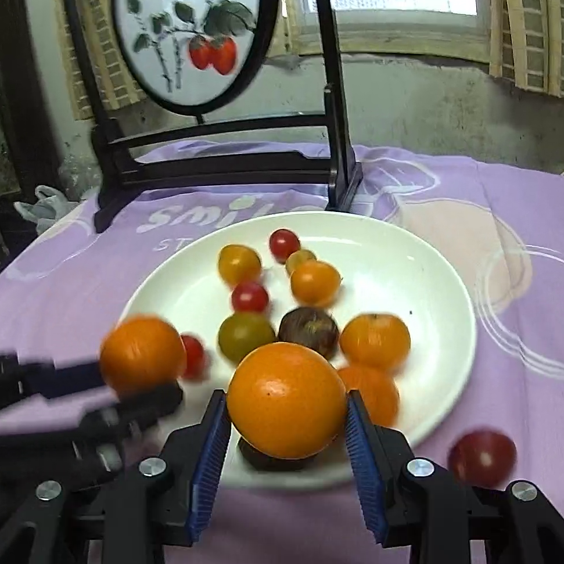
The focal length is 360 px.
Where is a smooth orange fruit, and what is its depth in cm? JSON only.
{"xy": [287, 399], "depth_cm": 10.1}
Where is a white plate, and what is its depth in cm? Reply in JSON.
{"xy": [390, 271], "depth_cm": 28.8}
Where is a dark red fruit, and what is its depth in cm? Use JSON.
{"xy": [481, 460], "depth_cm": 14.8}
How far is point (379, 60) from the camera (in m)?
0.75
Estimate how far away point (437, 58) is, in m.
0.69
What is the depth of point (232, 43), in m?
0.28
